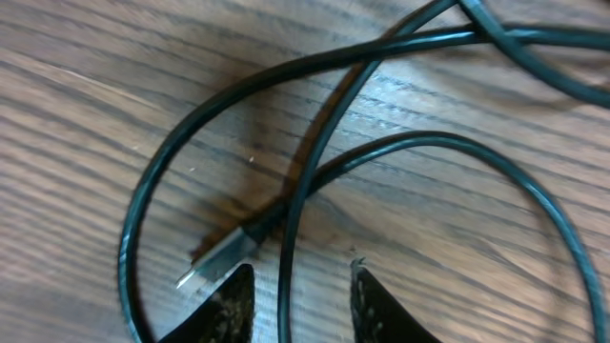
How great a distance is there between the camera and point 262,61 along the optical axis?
0.097 meters

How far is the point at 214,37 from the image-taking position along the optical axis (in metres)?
0.095

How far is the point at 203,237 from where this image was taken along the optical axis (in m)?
0.106

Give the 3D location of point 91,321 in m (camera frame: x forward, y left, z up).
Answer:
(0.108, 0.076, -0.053)

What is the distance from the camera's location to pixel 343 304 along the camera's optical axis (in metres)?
0.114

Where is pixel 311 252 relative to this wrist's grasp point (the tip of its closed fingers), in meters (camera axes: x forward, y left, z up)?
(0.014, -0.003, 0.006)

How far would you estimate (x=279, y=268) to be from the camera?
0.357 ft

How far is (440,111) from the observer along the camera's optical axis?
0.340 feet

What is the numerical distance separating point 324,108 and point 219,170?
0.040 metres

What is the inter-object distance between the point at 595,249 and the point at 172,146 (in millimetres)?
158

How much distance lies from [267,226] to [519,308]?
10.3 centimetres

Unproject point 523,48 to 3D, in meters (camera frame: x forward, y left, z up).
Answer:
(0.099, -0.070, 0.040)

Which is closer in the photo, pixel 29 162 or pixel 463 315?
pixel 29 162

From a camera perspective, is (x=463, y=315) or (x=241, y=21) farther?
(x=463, y=315)

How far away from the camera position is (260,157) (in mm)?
102

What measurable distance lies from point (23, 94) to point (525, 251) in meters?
0.179

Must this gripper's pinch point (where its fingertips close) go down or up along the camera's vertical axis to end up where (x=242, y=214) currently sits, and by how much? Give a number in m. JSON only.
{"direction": "up", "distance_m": 0.019}

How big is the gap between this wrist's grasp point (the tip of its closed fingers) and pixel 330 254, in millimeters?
18

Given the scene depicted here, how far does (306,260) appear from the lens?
110 mm

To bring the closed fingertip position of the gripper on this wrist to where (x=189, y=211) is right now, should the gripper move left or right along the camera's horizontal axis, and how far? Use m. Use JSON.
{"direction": "left", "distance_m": 0.038}

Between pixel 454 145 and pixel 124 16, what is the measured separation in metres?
0.112

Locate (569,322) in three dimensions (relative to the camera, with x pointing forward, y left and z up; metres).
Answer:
(0.121, -0.104, -0.059)

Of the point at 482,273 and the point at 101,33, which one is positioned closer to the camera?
the point at 101,33

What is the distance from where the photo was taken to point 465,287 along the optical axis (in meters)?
0.116

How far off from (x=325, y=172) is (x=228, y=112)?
0.122 feet
